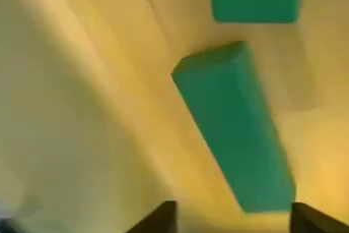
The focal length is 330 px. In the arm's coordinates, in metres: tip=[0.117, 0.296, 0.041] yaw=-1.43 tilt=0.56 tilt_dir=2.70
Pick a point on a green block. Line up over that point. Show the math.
Green block: at (236, 128)
Going straight down, the gripper lands at: (265, 154)
Offset right in the picture ~ -0.013 m
Offset up in the picture ~ 0.010 m
Picture right, in the arm's axes = (cos(yaw), sin(yaw)) = (cos(-1.43), sin(-1.43)) = (0.140, -0.990)
Picture up, in the arm's axes = (-sin(yaw), cos(yaw)) = (0.990, 0.140)
Move = offset right * picture right + offset up * picture up = -0.013 * (0.140, -0.990) + 0.010 * (0.990, 0.140) = (0.008, 0.014) m
Target = tip + move = (0.117, 0.296) + (0.008, 0.014) = (0.125, 0.310) m
Distance to move = sqrt(0.008**2 + 0.014**2) = 0.016 m
Lined up before the move (within 0.02 m)? 0.016 < 0.02, so yes
